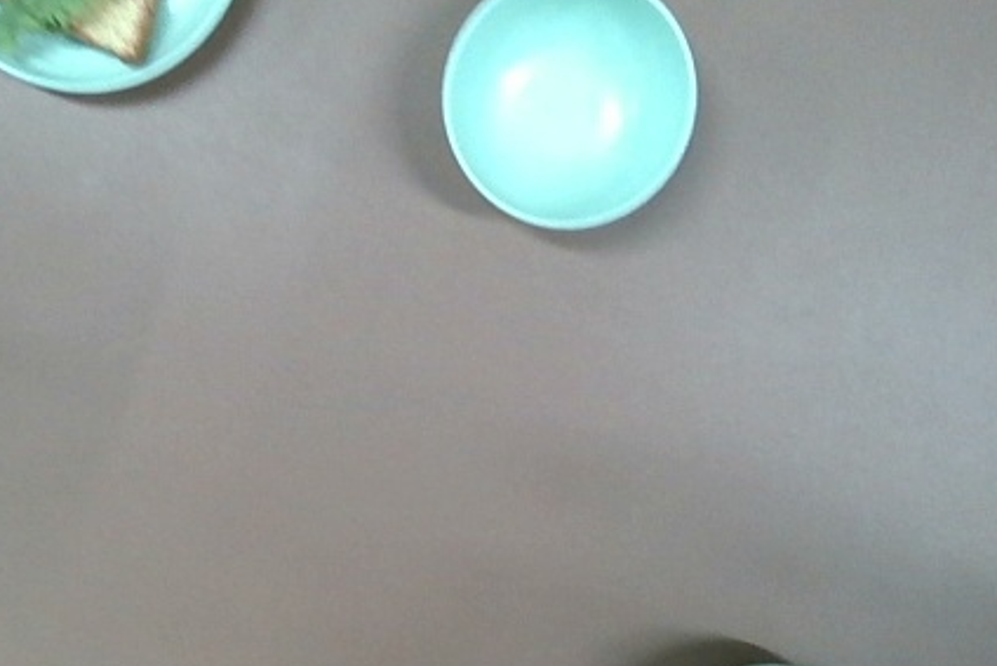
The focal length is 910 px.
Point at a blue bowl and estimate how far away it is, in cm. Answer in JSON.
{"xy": [567, 88], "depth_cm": 52.8}
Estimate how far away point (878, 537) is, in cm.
58.1
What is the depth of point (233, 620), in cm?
61.0
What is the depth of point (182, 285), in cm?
56.9
